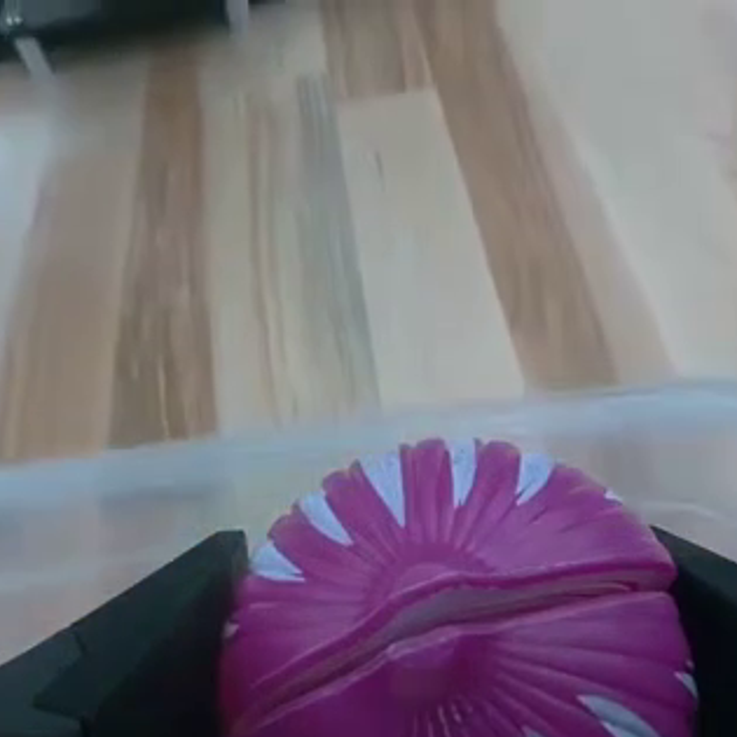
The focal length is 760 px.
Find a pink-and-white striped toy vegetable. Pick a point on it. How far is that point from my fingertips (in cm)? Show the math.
Where the fingertips would meet: pixel (437, 557), depth: about 10.9 cm
Pink-and-white striped toy vegetable: pixel (457, 621), depth: about 6.7 cm
Forward = object depth - fingertip depth = 6.7 - 10.9 = -4.2 cm
Right of the fingertips: about -0.2 cm
Down from the fingertips: about -0.1 cm
Straight-line distance = sqrt(forward^2 + right^2 + down^2) = sqrt((-4.2)^2 + (-0.2)^2 + (-0.1)^2) = 4.2 cm
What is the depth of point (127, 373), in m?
0.258
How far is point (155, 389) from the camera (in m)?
0.252
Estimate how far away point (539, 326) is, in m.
0.242
